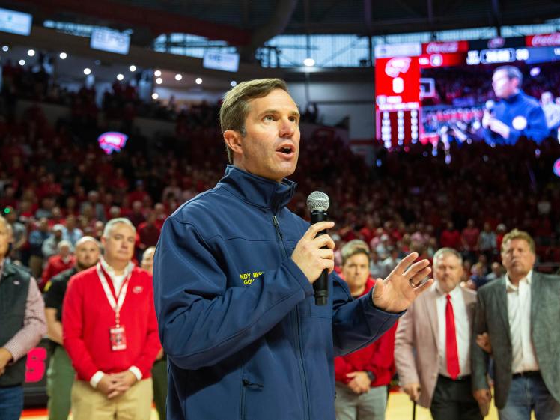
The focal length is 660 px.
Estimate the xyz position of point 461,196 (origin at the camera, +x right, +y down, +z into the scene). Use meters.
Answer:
(4.79, -0.36, 17.16)

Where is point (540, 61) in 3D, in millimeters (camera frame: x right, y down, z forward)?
(7831, -4450, 19447)

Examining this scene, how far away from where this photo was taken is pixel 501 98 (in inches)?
794

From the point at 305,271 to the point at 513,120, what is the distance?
66.0 ft

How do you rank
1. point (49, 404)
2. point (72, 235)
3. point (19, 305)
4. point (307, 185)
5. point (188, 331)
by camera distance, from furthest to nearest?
point (307, 185), point (72, 235), point (49, 404), point (19, 305), point (188, 331)

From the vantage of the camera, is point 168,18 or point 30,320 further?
point 168,18

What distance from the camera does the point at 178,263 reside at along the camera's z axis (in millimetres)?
1728

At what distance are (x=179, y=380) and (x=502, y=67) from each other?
789 inches

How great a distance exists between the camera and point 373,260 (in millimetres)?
11378

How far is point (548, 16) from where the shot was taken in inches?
923

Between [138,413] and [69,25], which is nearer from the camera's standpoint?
[138,413]

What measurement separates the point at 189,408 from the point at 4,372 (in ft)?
9.00

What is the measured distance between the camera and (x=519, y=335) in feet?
14.4

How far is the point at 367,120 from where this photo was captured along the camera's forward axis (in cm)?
2476

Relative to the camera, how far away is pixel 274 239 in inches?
74.5

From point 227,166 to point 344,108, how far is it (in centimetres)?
2334

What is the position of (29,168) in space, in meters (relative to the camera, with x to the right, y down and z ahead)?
(-5.16, -0.87, 13.68)

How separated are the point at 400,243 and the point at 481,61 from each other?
9965 mm

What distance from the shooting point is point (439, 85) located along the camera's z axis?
2073cm

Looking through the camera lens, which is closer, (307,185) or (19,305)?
(19,305)

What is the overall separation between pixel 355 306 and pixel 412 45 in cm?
1936

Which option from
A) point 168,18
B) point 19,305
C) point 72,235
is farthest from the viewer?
point 168,18

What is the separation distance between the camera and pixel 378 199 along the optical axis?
57.6 feet
